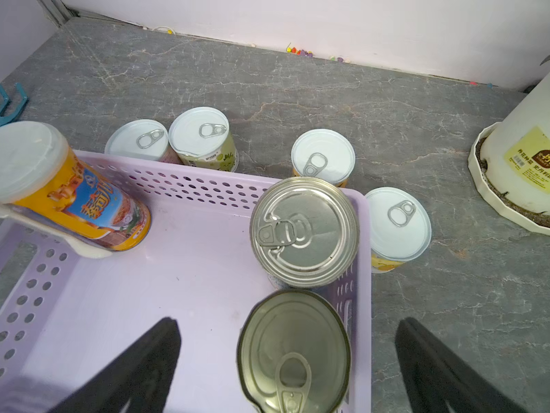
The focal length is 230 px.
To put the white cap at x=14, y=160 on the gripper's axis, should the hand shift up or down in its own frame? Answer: Up
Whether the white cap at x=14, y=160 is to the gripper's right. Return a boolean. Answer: False
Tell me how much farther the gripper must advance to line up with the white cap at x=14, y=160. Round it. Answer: 0.10 m
